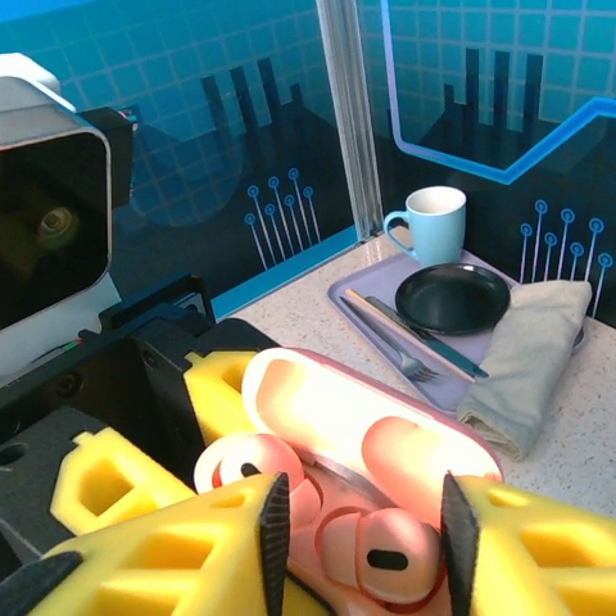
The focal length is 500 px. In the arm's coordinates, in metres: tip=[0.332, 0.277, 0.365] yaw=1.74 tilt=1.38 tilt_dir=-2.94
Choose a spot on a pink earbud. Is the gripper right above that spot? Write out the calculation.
Pink earbud: at (375, 556)
Where the gripper would land: (366, 506)
Gap right in the image ≈ 0.001 m
Gap up in the image ≈ -0.009 m
Image right, in the arm's axes = (cos(yaw), sin(yaw)) = (cos(1.74), sin(1.74)) = (-0.168, 0.986)
Image up, in the arm's axes = (-sin(yaw), cos(yaw)) = (-0.986, -0.168)
Move = gap right × image right + gap up × image up = 0.001 × (-0.168, 0.986) + (-0.009) × (-0.986, -0.168) = (0.009, 0.002) m
Goal = tip + move = (0.332, 0.277) + (0.009, 0.002) = (0.341, 0.279) m
Length of the move = √(0.009² + 0.002²) = 0.009 m
Lined up (within 0.02 m)? 0.009 < 0.02, so yes
